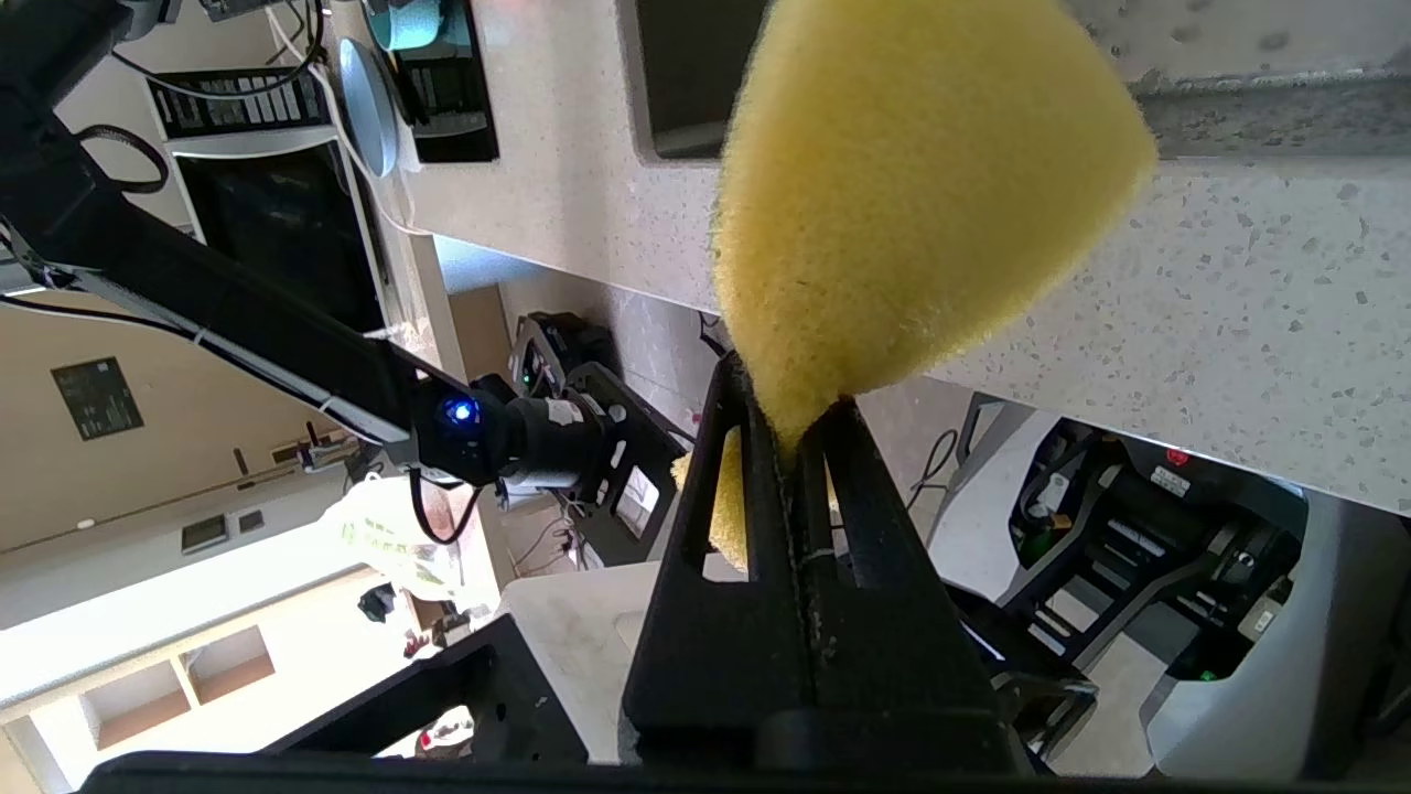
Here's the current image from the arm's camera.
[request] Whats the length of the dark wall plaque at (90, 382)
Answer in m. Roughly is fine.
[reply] The estimated length of the dark wall plaque at (90, 382) is 0.3 metres.
